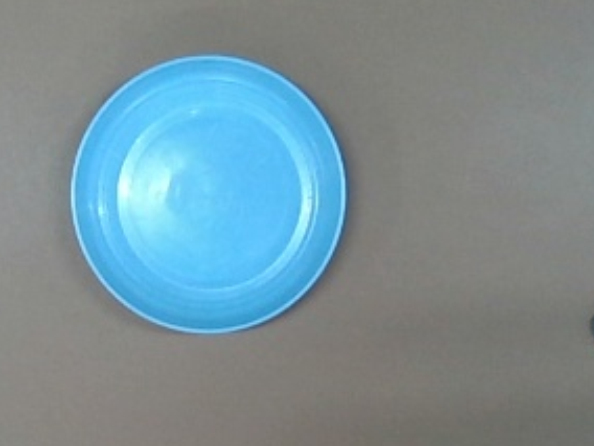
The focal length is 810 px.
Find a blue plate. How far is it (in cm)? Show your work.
Pixel: (208, 193)
Edges: (70, 194), (348, 194)
Size in pixels = 348 - 70 = 278 px
True size ≈ 20.2 cm
Depth = focal length · true size / size in pixels = 810 · 20.2 / 278 = 58.9 cm
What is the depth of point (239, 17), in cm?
59.7
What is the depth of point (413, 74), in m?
0.596
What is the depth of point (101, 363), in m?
0.634
